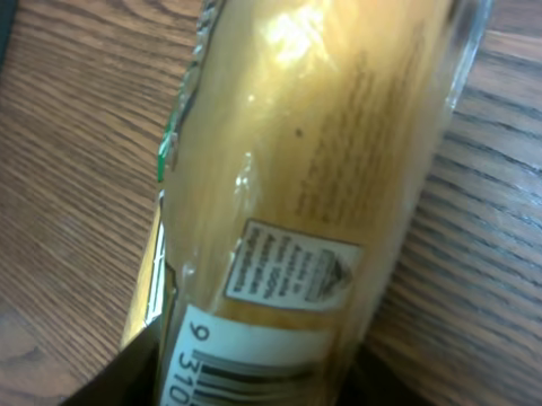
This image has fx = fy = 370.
What's the distance from my viewpoint to the barcode located at (251, 378)? Give it in centimeters. Leave out the unit.
6.0
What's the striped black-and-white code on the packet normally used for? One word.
Scanning
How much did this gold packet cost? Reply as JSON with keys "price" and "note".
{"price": null, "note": "can't tell the price from the photo"}
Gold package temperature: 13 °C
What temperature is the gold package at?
The gold package is at 13 °C.
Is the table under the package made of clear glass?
No, the surface has a brown wood grain.
What is the depth value of the point at (43, 35)? Give it in centimeters. Leave out the unit.
15.5
